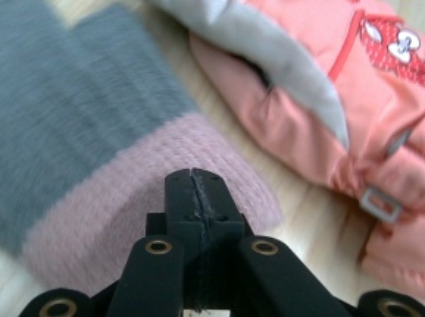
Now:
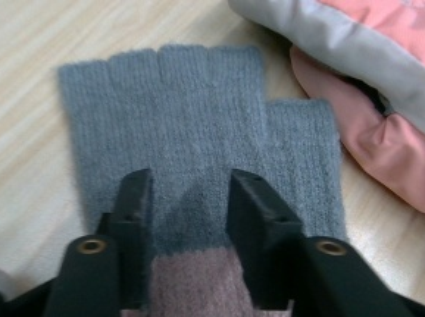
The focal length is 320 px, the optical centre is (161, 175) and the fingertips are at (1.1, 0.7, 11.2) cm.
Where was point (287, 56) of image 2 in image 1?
[187, 40]
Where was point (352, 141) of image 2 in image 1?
[245, 117]
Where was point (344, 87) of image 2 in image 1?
[233, 64]
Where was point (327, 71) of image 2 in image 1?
[217, 48]
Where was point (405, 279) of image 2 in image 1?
[300, 248]
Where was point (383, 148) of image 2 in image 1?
[270, 122]
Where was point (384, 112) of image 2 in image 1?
[268, 86]
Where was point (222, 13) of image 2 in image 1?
[121, 1]
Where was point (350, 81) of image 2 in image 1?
[238, 57]
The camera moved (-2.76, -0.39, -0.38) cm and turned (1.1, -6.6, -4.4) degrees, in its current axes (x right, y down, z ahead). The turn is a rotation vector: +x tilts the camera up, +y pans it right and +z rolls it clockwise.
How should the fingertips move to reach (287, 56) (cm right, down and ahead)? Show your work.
In image 1: (187, 40)
Lens distortion: small
With the camera's turn undone = (187, 40) rotated by (-1.1, 6.6, 4.4) degrees = (234, 49)
Disparity in x = 234 − 287 = -53 px
Pixels from centre = 234 − 161 = 73 px
Depth = (focal length × move right − pixels from centre × move ahead) / disparity = (320 × (-2.76) − 73 × (-0.38)) / (-53) = (-883.2 − (-27.74)) / (-53) = -855.46 / (-53) = 16.1 cm
Right of the camera = (x − centre x) × depth / focal length = (287 − 161) × 16.1 / 320 = 6.3 cm
Down from the camera = (y − centre y) × depth / focal length = (56 − 175) × 16.1 / 320 = -6.0 cm
Offset = (right, down, depth) − fingertips = (6.3, -6.0, 16.1) − (1.1, 0.7, 11.2) = (5.2, -6.7, 4.9) cm
Would closing now pinch that exact spot? no
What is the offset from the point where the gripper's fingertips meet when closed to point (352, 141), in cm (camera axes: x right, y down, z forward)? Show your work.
In image 1: (245, 117)
Lens distortion: small
With the camera's turn undone = (245, 117) rotated by (-1.1, 6.6, 4.4) degrees = (290, 129)
Disparity in x = 290 − 352 = -62 px
Pixels from centre = 290 − 161 = 129 px
Depth = (focal length × move right − pixels from centre × move ahead) / disparity = (320 × (-2.76) − 129 × (-0.38)) / (-62) = (-883.2 − (-49.02)) / (-62) = -834.18 / (-62) = 13.5 cm
Right of the camera = (x − centre x) × depth / focal length = (352 − 161) × 13.5 / 320 = 8.1 cm
Down from the camera = (y − centre y) × depth / focal length = (141 − 175) × 13.5 / 320 = -1.4 cm
Offset = (right, down, depth) − fingertips = (8.1, -1.4, 13.5) − (1.1, 0.7, 11.2) = (7.0, -2.1, 2.3) cm
Would closing now pinch that exact spot? no
